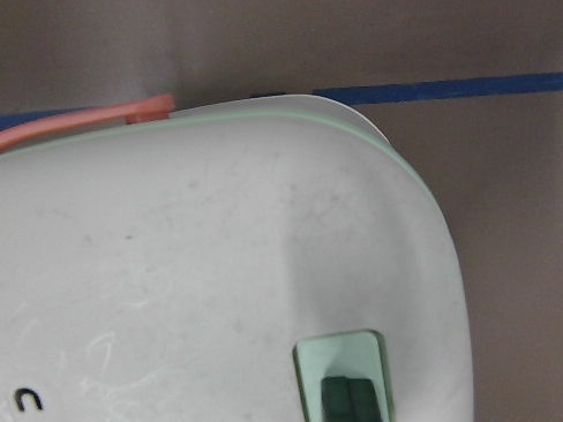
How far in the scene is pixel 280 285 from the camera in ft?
0.471

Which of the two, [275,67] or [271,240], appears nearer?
[271,240]

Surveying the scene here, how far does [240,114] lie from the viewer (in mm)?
153

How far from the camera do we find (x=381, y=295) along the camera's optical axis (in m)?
0.143

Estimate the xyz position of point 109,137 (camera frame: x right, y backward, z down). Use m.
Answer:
(-0.050, -0.158, -0.021)

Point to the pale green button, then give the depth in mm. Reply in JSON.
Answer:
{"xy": [339, 354], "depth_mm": 147}

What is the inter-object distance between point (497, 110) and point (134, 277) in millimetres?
235

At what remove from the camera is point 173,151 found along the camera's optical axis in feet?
0.481

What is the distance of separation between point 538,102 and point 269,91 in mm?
152

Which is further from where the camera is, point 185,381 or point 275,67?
point 275,67

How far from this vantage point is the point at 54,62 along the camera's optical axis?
1.053ft

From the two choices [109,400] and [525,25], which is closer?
[109,400]

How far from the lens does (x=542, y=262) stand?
0.321m

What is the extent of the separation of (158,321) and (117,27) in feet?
0.719

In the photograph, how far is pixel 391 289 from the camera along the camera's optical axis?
0.470 ft

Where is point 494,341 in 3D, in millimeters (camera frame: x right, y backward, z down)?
(137, -340, 85)

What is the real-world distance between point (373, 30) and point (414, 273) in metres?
0.193

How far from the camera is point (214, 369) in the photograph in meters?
0.151
